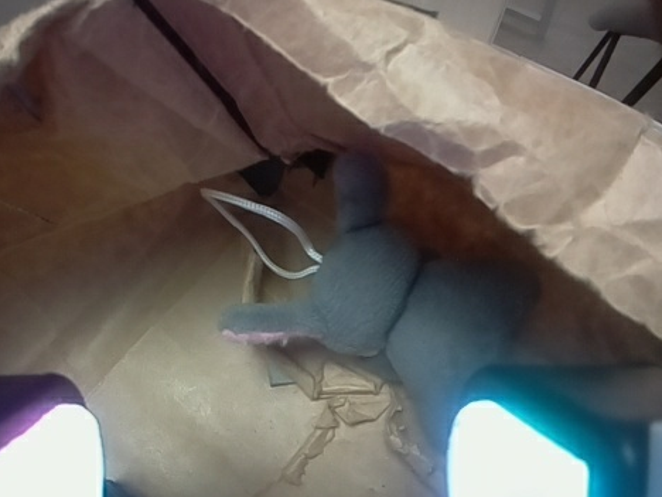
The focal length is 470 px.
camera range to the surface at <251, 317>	12.4 cm
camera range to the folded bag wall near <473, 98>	6.1 cm
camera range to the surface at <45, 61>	6.6 cm
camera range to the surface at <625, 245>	6.3 cm
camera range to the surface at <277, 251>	15.8 cm
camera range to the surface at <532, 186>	6.3 cm
